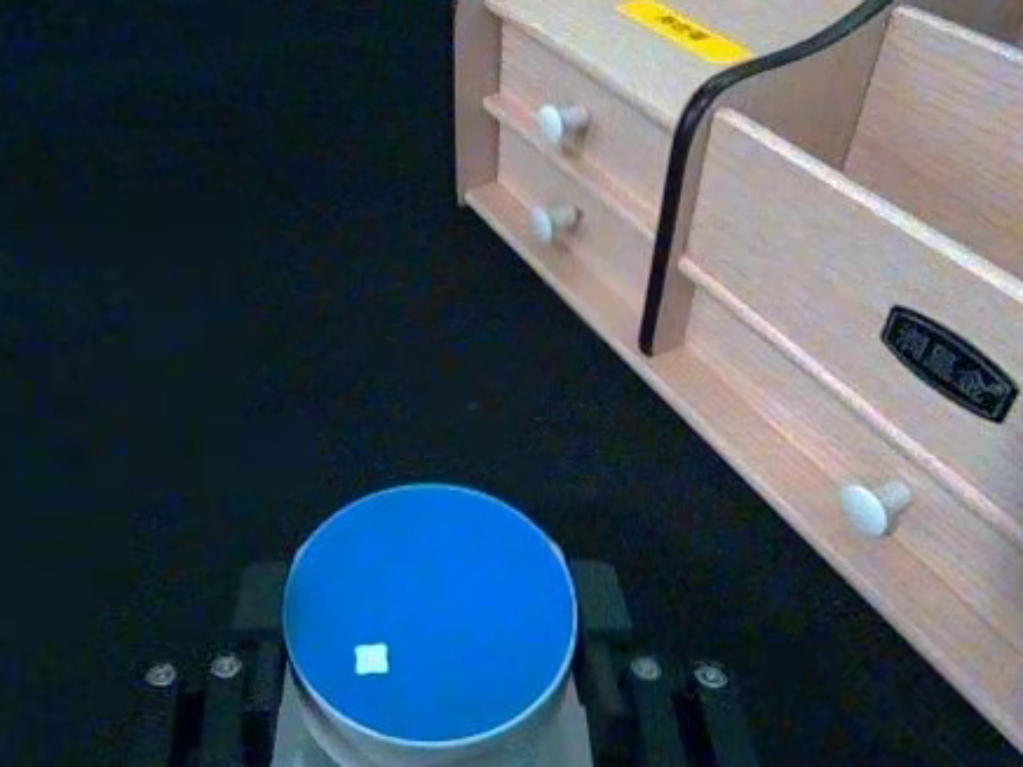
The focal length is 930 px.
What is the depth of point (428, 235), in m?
0.35
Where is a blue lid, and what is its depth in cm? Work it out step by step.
Location: (430, 620)
Endpoints: (285, 615), (576, 615)
Size in pixels = 576 − 285 = 291 px
Real size ≈ 4.7 cm
Distance from the camera = focal length × real size / size in pixels = 930 × 4.7 / 291 = 15.0 cm
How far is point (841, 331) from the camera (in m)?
0.21
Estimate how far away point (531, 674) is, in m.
0.14
